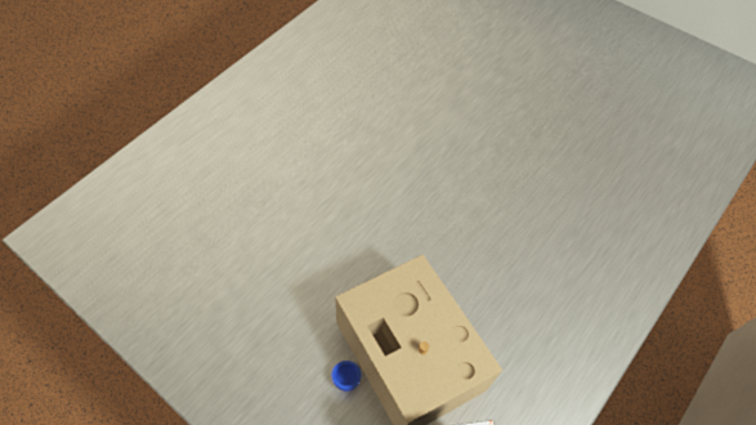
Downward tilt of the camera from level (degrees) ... 57
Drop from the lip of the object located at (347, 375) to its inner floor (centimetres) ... 1.0
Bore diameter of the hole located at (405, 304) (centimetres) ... 2.9
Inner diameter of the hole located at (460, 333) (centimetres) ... 1.9
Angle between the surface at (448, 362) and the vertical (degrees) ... 90
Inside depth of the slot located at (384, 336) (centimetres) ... 3.9
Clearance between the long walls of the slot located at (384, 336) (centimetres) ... 2.1
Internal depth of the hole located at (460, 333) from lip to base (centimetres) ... 0.4
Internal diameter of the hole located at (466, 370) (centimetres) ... 1.8
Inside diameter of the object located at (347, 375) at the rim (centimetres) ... 2.6
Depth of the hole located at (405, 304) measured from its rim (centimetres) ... 0.6
